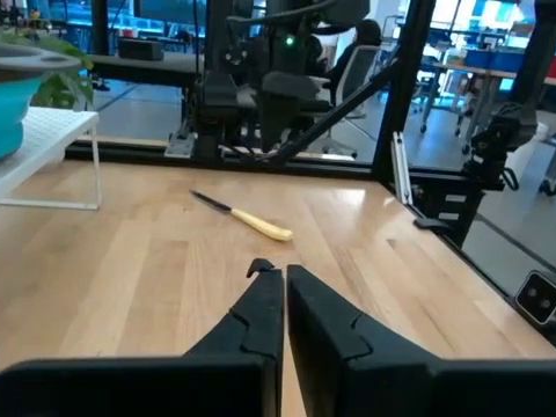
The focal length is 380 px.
which of the spot at column 123, row 351 and the spot at column 350, row 217 does the camera see from farther away The spot at column 350, row 217.
What depth would a depth sensor at the camera report for the spot at column 539, row 234? A rough figure will do. 117 inches.
What's the z-distance of the spot at column 196, row 94 from the camera? A rough figure will do. 27 inches.
the depth at the spot at column 87, row 290? A rough figure will do. 14 inches.
Less than 120 inches from the camera: is that where the spot at column 489, row 68 is? No.
Say the depth of the spot at column 172, row 228. A rough figure will do. 20 inches.
Work out how far the spot at column 196, row 94 is from the spot at column 123, row 351. A rough figure will do. 20 inches.
Measure the spot at column 350, row 217 to the spot at column 539, row 234, straight line. A rough figure will do. 118 inches.
